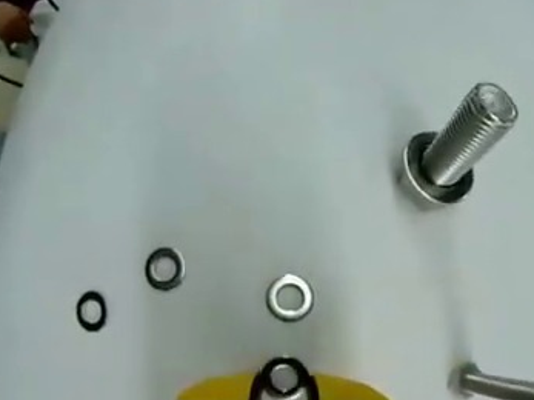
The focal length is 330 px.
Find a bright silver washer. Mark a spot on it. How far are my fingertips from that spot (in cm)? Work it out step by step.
Where the fingertips would meet: at (281, 384), depth ≈ 12.5 cm
Bright silver washer: at (290, 297), depth ≈ 13.3 cm
Ahead = object depth - fingertip depth = 13.3 - 12.5 = 0.8 cm
Right of the fingertips ≈ 0.4 cm
Down from the fingertips ≈ -3.6 cm
Distance = √(ahead² + right² + down²) = √(0.8² + 0.4² + (-3.6)²) = 3.7 cm
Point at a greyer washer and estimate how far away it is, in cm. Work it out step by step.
Pixel: (165, 270)
Edges: (164, 248), (164, 291)
Apparent size = 291 - 248 = 43 px
True size ≈ 1.9 cm
Distance = focal length × true size / apparent size = 330 × 1.9 / 43 = 14.6 cm
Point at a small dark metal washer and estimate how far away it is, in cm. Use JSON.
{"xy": [287, 377], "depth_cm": 12.4}
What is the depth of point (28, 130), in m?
0.165
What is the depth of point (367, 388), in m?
0.092
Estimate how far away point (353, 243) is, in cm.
13.8
